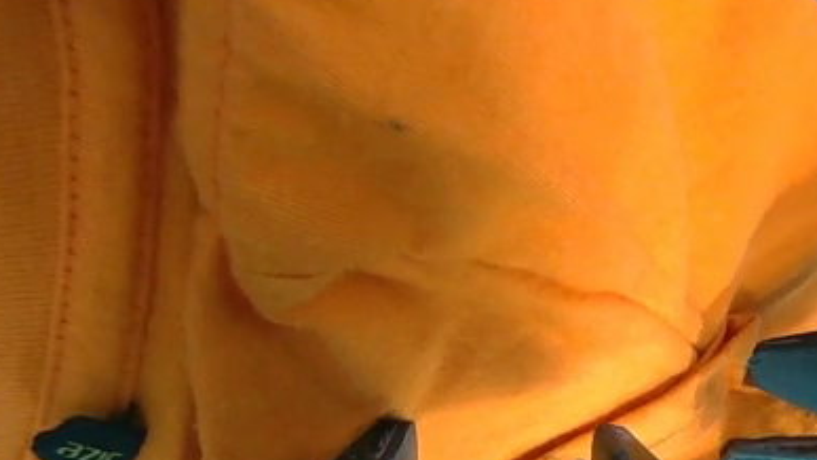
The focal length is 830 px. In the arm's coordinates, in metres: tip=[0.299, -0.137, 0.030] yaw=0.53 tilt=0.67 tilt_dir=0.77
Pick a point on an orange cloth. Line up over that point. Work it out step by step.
Orange cloth: at (452, 123)
Where the gripper would land: (486, 419)
Error right in the picture: about -0.009 m
Error up in the picture: about 0.066 m
Picture right, in the arm's axes = (cos(yaw), sin(yaw)) = (cos(0.53), sin(0.53)) = (0.863, 0.506)
Picture up, in the arm's axes = (-sin(yaw), cos(yaw)) = (-0.506, 0.863)
Move = error right * picture right + error up * picture up = -0.009 * (0.863, 0.506) + 0.066 * (-0.506, 0.863) = (-0.041, 0.052) m
Goal = tip + move = (0.299, -0.137) + (-0.041, 0.052) = (0.258, -0.085) m
Distance to move = sqrt((-0.041)^2 + 0.052^2) = 0.066 m
Lined up before the move (within 0.02 m)? 0.066 >= 0.02, so no
